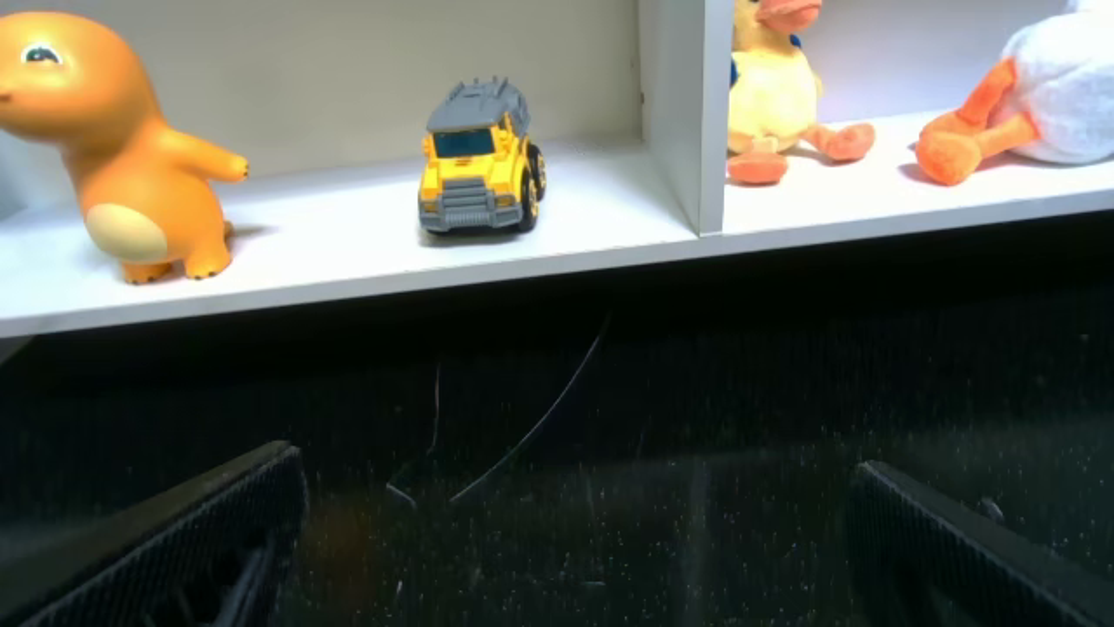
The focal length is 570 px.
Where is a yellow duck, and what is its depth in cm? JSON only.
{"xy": [775, 93], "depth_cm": 33.1}
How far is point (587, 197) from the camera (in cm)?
35.4
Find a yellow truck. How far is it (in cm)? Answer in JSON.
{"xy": [484, 164], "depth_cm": 30.9}
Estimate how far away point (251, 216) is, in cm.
39.7
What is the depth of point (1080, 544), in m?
0.230
